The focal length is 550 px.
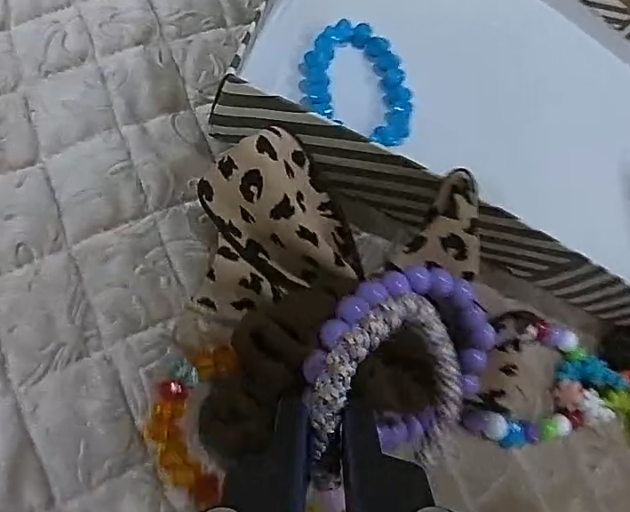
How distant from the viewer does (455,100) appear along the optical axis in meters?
0.249

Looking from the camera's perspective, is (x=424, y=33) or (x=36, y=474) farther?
(x=424, y=33)

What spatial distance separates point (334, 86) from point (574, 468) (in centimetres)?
19.2

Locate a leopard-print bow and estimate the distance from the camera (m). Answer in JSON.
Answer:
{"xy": [269, 231], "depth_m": 0.166}

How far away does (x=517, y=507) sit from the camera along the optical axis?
0.186 meters

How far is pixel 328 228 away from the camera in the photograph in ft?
0.573

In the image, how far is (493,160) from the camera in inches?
9.63

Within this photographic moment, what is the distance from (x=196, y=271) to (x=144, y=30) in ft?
0.353

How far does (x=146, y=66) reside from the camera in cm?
20.0

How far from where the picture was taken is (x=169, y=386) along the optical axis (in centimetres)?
15.0

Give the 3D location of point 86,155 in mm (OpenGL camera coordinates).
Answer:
(-79, 36, -177)

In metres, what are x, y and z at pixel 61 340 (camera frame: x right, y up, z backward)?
(-0.076, -0.024, -0.150)

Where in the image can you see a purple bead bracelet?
(473, 336)

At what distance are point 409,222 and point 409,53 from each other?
0.092 meters

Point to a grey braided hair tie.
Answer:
[382,347]

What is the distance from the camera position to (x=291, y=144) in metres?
0.174

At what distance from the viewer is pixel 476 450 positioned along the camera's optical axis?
18.9 cm

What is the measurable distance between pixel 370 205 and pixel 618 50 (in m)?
0.272

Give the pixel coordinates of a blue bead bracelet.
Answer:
[358,82]

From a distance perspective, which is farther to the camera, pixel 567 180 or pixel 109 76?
pixel 567 180

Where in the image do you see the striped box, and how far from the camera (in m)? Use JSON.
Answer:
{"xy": [514, 248], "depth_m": 0.203}

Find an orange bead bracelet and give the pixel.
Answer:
(172, 427)

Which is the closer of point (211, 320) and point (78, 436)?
point (78, 436)
